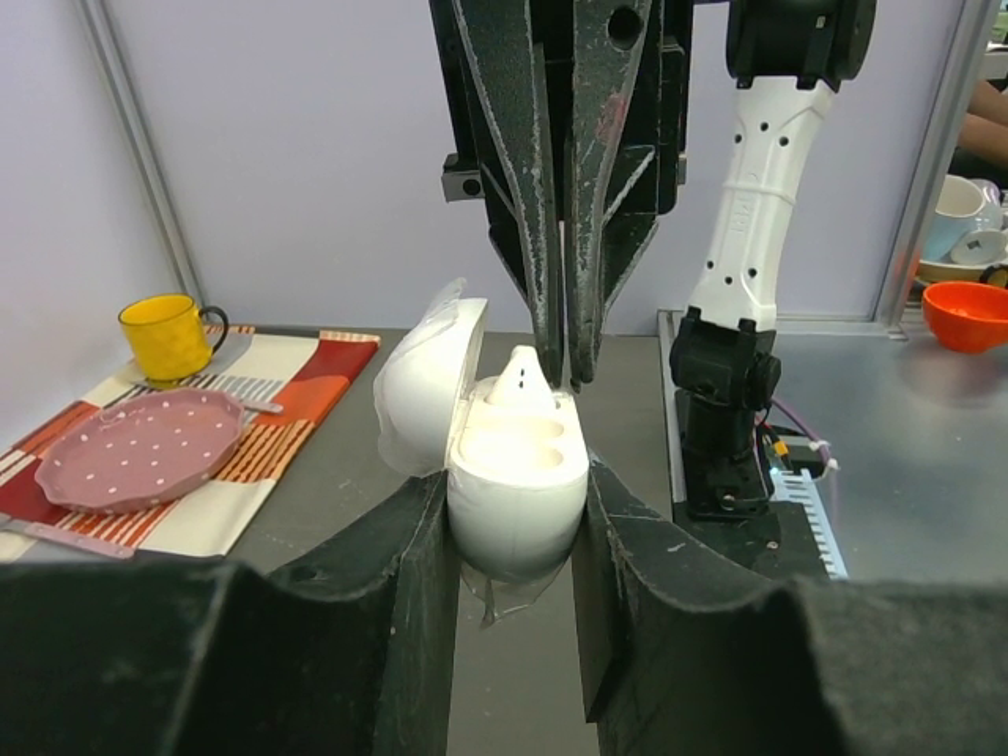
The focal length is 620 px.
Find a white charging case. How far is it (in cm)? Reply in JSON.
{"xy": [506, 437], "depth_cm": 11.0}
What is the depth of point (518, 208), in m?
0.145
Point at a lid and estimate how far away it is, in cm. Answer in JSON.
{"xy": [426, 378], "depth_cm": 10.9}
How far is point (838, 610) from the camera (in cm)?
3.2
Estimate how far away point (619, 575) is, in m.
0.078
